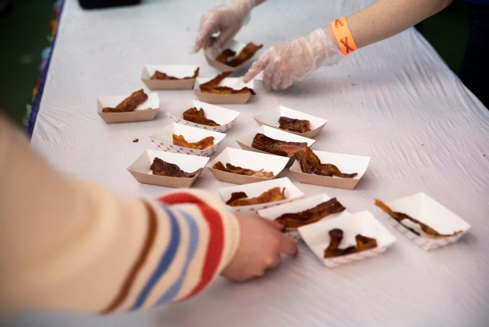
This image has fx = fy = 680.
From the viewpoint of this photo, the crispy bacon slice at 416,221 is 83.1 centimeters away.
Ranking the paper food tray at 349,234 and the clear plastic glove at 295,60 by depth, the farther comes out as the clear plastic glove.
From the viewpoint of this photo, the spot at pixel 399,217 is 84.2 centimeters away.
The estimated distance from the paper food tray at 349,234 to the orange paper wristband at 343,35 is 44.8 centimeters.
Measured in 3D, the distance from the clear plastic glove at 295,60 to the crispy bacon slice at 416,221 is 44.6 centimeters.
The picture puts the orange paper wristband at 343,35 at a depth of 116.0 centimeters.
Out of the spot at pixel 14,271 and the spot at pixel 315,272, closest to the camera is the spot at pixel 14,271.
